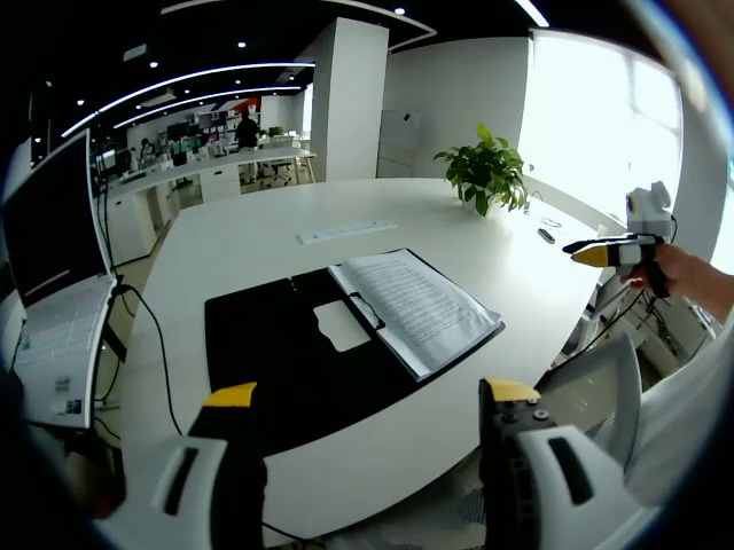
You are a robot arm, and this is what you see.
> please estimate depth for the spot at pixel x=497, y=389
8.6cm from the camera.
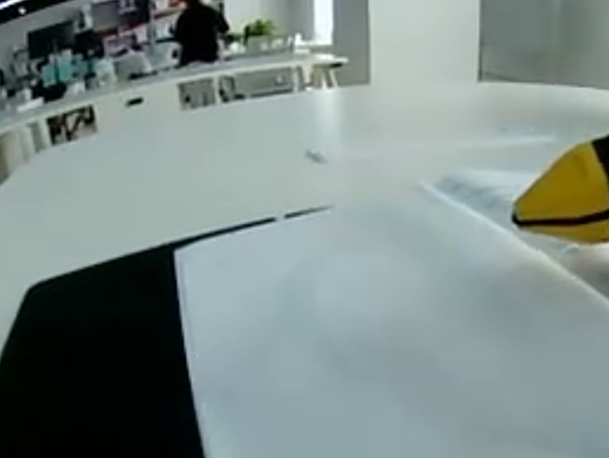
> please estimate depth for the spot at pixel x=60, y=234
40.2cm from the camera.
